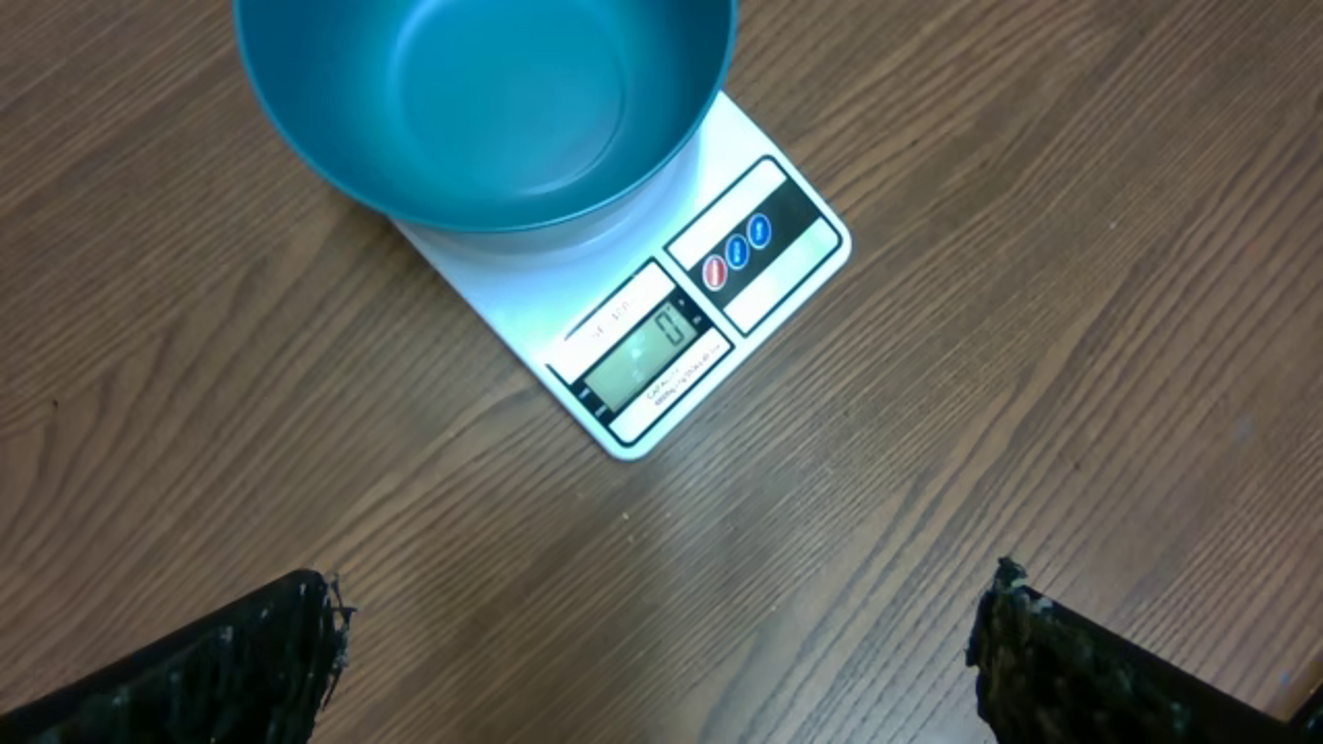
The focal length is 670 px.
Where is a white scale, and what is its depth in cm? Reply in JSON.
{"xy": [635, 296], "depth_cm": 29.9}
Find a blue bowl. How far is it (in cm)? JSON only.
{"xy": [488, 114], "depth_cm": 28.4}
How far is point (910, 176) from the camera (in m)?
0.337
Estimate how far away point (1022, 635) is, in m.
0.086
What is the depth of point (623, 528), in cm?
30.8
